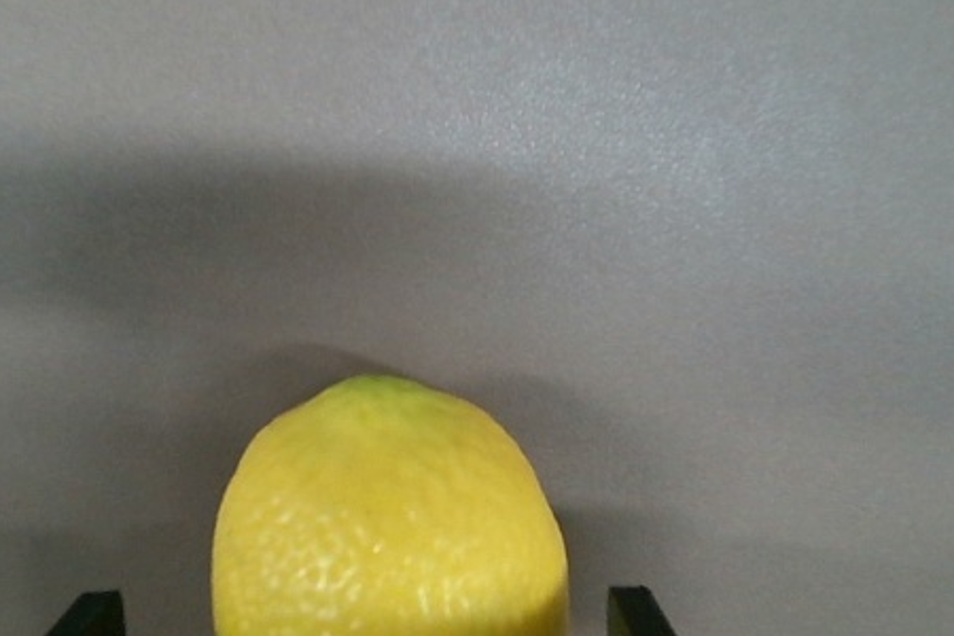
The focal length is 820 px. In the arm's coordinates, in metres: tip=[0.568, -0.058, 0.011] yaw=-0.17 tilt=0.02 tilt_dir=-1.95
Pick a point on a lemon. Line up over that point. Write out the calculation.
Lemon: pixel (386, 579)
Spot straight below the gripper: (368, 601)
Gap right in the image ≈ 0.005 m
Gap up in the image ≈ 0.025 m
Image right, in the arm's axes = (cos(yaw), sin(yaw)) = (cos(-0.17), sin(-0.17)) = (0.986, -0.169)
Image up, in the arm's axes = (-sin(yaw), cos(yaw)) = (0.169, 0.986)
Move = gap right * image right + gap up * image up = 0.005 * (0.986, -0.169) + 0.025 * (0.169, 0.986) = (0.009, 0.024) m
Goal = tip + move = (0.568, -0.058) + (0.009, 0.024) = (0.577, -0.034) m
Distance to move = sqrt(0.009^2 + 0.024^2) = 0.026 m
Lined up already (within 0.02 m)? 0.026 >= 0.02, so no
